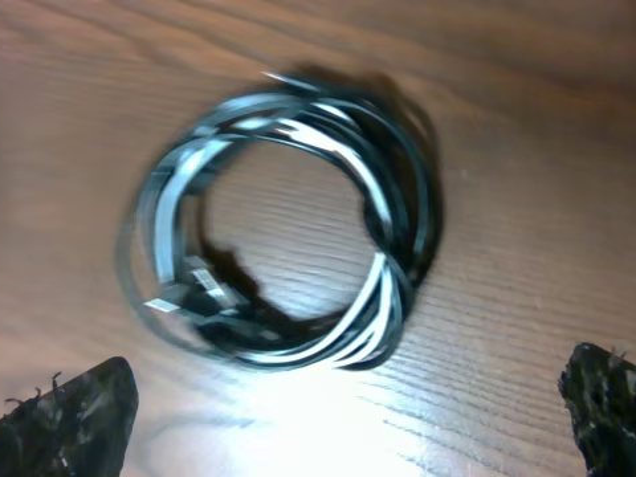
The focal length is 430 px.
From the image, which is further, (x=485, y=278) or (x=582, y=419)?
(x=485, y=278)

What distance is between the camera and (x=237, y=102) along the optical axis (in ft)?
0.722

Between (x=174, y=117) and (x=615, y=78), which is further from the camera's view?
(x=174, y=117)

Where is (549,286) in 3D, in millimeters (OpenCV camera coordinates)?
(107, 22, 193)

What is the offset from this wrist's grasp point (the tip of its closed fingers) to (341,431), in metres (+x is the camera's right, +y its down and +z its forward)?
(0.008, 0.066, 0.129)

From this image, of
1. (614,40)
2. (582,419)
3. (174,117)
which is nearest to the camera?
(582,419)

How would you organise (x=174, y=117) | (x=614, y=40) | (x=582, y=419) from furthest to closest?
(x=174, y=117)
(x=614, y=40)
(x=582, y=419)

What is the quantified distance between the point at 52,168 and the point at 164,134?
0.077 m

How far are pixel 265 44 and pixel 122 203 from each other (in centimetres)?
11.8

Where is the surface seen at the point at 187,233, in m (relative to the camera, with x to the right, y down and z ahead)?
(-0.071, -0.003, 0.238)

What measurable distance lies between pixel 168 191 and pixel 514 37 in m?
0.177

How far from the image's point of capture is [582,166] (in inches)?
7.30

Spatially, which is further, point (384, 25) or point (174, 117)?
point (174, 117)

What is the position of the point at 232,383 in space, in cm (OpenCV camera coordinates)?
(-4.7, 8.0, 23.8)

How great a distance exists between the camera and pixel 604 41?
0.589 ft

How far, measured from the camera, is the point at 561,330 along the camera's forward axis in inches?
7.59

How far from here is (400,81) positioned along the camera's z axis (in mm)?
203

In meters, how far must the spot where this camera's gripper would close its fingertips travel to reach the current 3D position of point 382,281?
0.103

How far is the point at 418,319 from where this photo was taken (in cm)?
20.9

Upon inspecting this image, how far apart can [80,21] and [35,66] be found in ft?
0.128

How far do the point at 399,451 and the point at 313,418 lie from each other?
47 millimetres

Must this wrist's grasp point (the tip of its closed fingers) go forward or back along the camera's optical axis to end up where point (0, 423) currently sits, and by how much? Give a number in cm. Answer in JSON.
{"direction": "back", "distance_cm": 2.4}

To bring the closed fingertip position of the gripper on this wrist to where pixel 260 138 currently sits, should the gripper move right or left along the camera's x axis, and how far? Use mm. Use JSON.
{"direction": "left", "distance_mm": 31}

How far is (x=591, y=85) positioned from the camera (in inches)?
7.17

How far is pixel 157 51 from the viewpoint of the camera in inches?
9.22

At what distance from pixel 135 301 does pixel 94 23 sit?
15.7 cm

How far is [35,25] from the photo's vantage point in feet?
0.829
